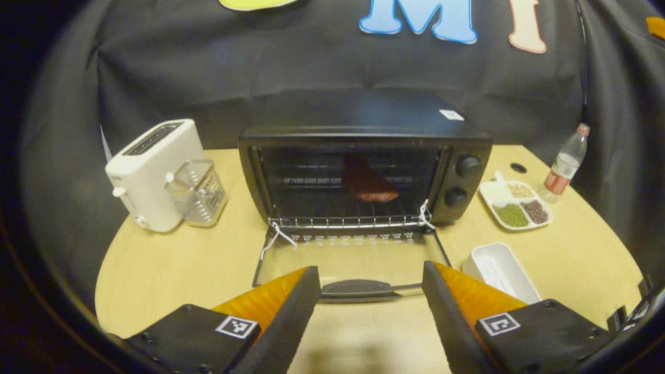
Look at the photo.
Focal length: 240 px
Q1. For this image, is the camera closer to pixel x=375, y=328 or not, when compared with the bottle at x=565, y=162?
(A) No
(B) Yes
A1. B

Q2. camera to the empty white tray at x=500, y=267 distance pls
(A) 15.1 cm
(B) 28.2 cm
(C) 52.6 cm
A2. B

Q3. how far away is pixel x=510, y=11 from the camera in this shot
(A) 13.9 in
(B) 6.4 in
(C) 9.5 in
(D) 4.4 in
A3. A

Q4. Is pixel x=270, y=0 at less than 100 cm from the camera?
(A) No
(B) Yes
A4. B

